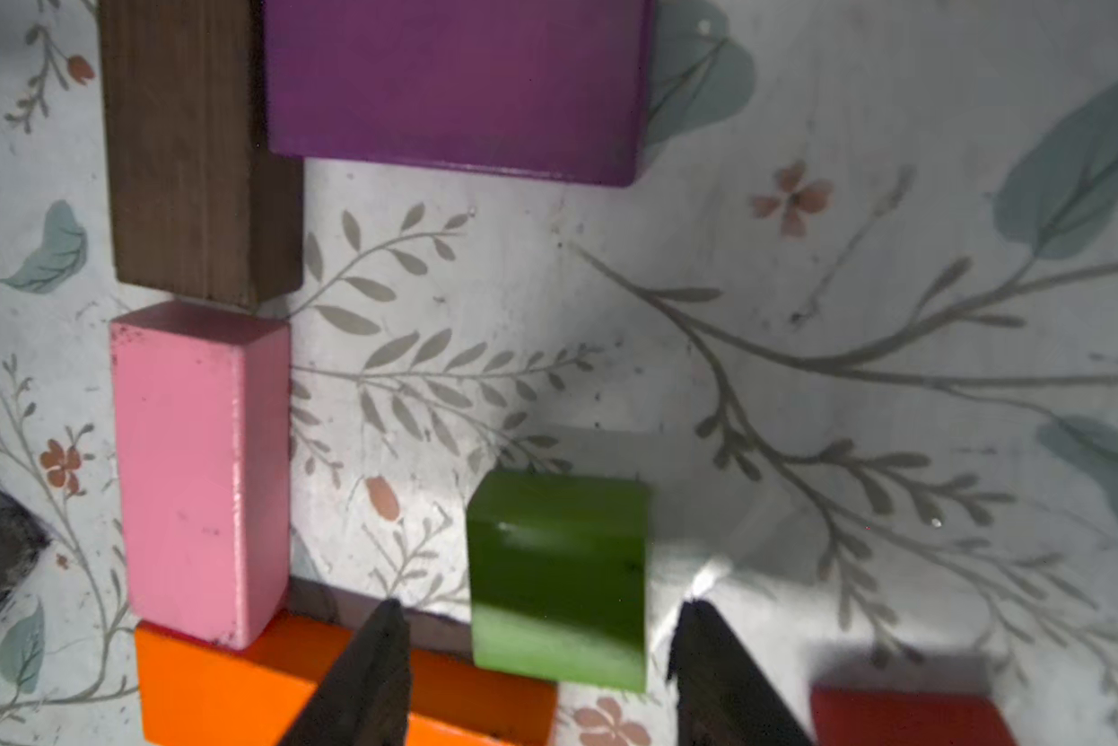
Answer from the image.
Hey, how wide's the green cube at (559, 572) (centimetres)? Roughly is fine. 3 centimetres
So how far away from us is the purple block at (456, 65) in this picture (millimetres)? 87 millimetres
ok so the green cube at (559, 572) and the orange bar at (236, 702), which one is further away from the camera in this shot the orange bar
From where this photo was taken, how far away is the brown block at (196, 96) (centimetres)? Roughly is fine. 10 centimetres
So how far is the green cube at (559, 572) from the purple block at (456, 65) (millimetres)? 76 millimetres
